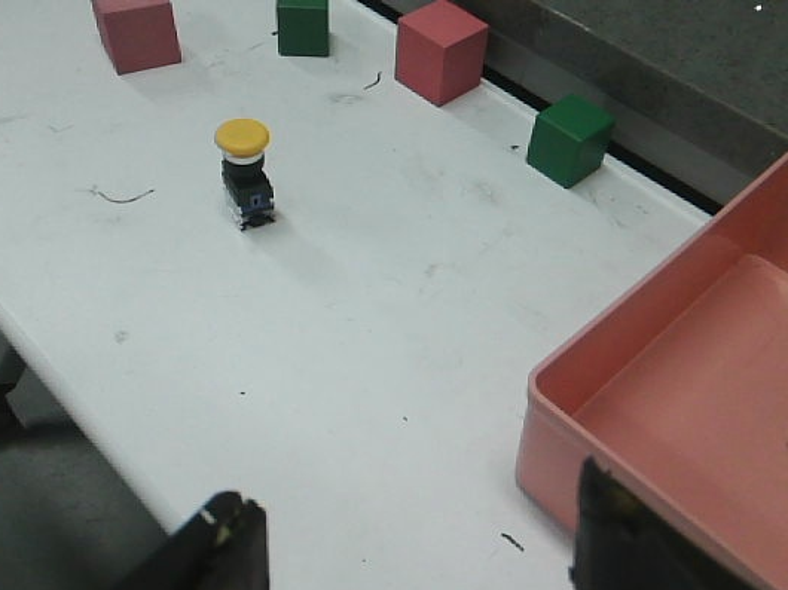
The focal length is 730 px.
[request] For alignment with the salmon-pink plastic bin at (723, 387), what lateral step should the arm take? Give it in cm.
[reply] 21.3 to the right
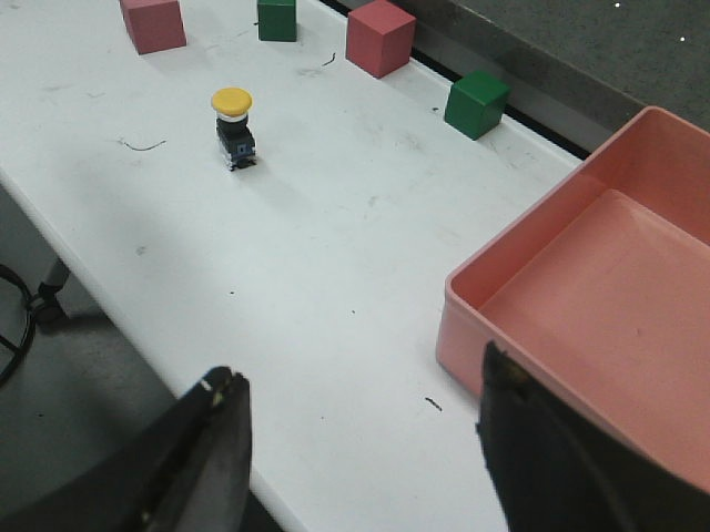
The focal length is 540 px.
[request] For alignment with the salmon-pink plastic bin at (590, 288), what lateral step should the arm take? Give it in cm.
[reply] 21.3 to the right
